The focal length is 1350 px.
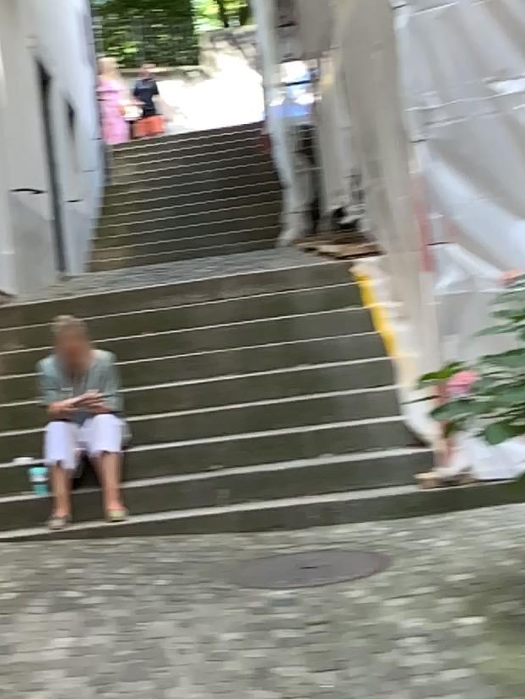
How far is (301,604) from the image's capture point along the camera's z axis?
4.98 metres

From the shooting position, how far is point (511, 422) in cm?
415

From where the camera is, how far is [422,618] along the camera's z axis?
460 centimetres

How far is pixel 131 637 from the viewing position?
4832 millimetres
